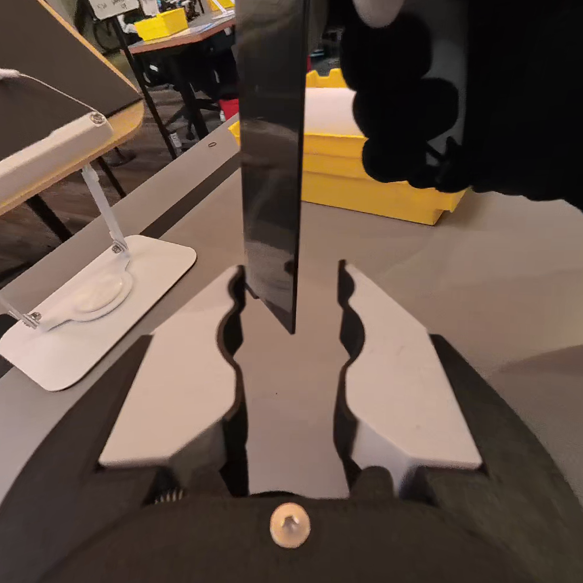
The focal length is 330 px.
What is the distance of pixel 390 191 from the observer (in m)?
0.366

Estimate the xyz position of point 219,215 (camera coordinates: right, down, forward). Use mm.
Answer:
(-111, -114, 495)

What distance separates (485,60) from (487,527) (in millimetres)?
157

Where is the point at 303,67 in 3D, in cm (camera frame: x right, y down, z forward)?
(0.3, -6.4, 9.4)

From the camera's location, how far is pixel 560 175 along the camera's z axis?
0.507ft

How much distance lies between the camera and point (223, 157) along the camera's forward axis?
2.115 ft

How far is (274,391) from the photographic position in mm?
272

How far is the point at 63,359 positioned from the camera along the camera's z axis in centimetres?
34.9

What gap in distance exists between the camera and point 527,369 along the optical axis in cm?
24.0

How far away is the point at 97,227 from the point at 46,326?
0.228m

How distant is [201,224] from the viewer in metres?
0.487

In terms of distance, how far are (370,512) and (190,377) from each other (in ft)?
0.160

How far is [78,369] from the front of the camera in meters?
0.334

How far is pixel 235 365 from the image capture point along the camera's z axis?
0.270 feet

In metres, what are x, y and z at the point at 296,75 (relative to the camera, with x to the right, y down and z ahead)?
(0.001, -0.063, 0.096)

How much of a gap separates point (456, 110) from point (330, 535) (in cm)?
16.5
